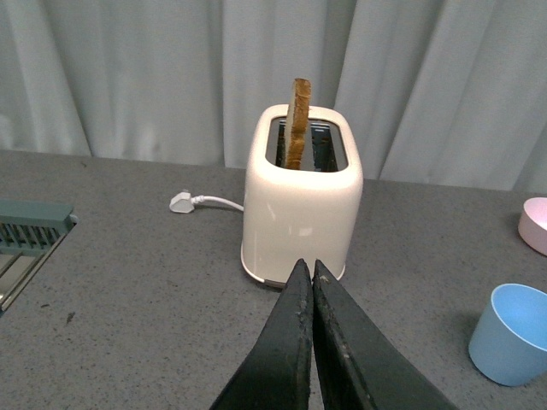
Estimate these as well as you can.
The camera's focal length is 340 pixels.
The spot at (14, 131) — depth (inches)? Roughly 26.6 inches.
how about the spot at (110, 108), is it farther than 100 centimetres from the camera No.
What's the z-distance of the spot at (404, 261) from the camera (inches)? Roughly 19.3 inches.
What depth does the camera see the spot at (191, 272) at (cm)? Roughly 45.0 centimetres.
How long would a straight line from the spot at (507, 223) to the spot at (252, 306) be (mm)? Roughly 469 millimetres.
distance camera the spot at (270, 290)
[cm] Roughly 43.2 centimetres.
